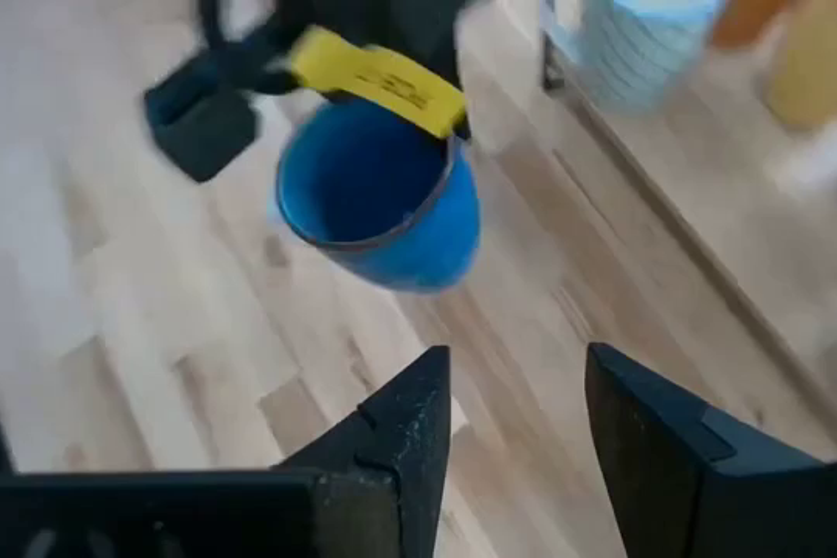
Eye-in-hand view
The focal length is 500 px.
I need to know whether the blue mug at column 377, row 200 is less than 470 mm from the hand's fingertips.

Yes

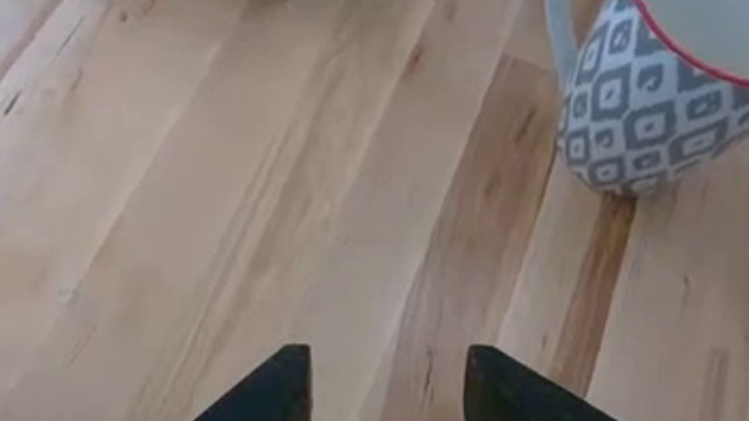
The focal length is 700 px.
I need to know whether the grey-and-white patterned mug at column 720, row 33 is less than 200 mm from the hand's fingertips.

No

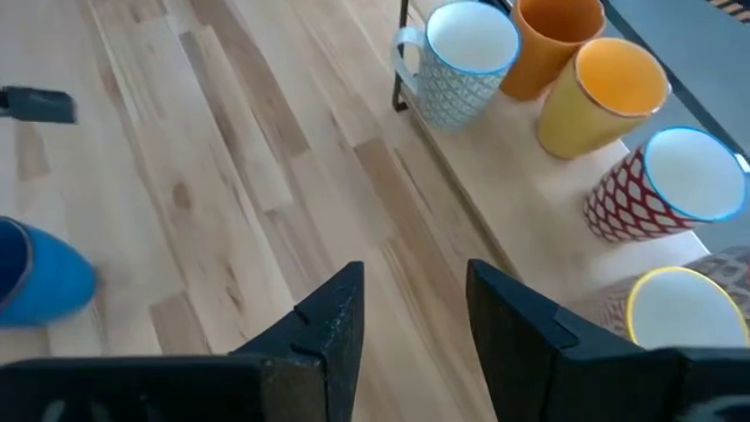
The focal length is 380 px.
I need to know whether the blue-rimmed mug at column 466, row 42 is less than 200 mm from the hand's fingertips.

No

